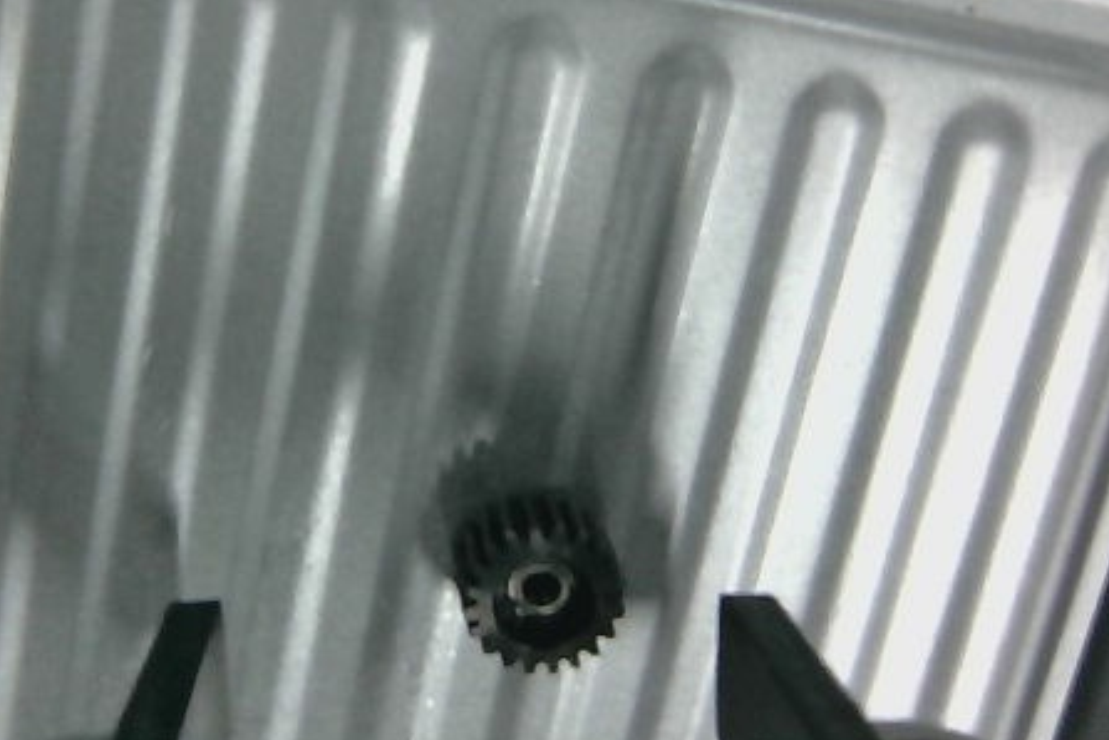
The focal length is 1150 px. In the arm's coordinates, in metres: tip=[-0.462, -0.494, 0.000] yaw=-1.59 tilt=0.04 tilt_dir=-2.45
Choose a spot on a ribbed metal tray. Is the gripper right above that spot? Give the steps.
Ribbed metal tray: pixel (286, 112)
Spot straight below the gripper: (467, 650)
Gap right in the image ~ -0.023 m
Gap up in the image ~ 0.076 m
Image right, in the arm's axes = (cos(yaw), sin(yaw)) = (cos(-1.59), sin(-1.59)) = (-0.019, -1.000)
Image up, in the arm's axes = (-sin(yaw), cos(yaw)) = (1.000, -0.019)
Move = gap right * image right + gap up * image up = -0.023 * (-0.019, -1.000) + 0.076 * (1.000, -0.019) = (0.076, 0.022) m
Target = tip + move = (-0.462, -0.494) + (0.076, 0.022) = (-0.386, -0.472) m
Length of the move = sqrt(0.076**2 + 0.022**2) = 0.079 m
Lined up (within 0.02 m)? 0.079 >= 0.02, so no
